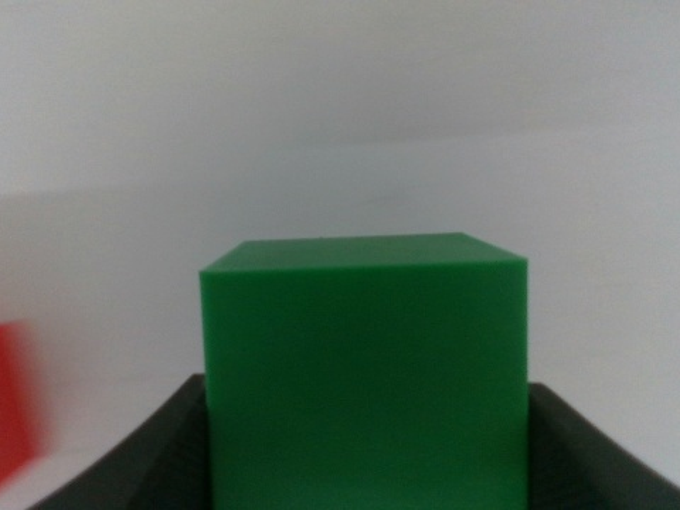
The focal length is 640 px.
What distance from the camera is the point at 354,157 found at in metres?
0.239

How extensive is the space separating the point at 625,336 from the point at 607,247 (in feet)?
0.112

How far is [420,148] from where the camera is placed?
0.240m

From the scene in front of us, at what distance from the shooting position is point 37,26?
23.2 cm

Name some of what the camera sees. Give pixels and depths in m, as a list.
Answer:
- green cube [363, 370]: 0.118 m

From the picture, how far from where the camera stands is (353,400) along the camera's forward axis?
0.387ft

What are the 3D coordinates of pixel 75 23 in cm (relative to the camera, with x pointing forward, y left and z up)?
(23.3, 9.6, 8.4)

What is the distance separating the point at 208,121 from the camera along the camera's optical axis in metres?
0.237

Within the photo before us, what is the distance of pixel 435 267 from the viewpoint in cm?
11.8

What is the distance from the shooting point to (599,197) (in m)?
0.241

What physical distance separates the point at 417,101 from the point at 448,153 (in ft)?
0.074

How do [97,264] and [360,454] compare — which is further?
[97,264]

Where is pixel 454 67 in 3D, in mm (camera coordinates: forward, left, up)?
(239, -42, 70)

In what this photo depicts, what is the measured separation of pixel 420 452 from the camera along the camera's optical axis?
0.118 m

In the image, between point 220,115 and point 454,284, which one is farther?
point 220,115

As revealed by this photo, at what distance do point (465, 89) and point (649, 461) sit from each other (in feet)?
0.511

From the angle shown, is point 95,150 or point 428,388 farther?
point 95,150

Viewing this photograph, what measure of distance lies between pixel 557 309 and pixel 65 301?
0.603 ft
